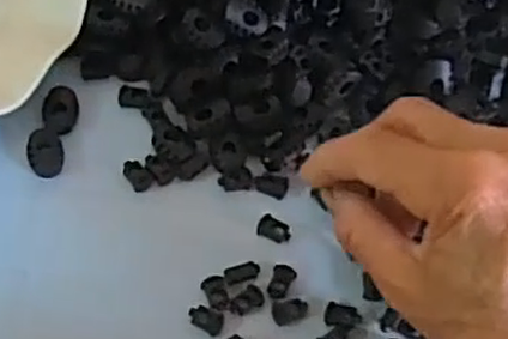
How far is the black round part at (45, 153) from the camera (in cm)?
37.4
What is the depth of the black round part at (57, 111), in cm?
38.1
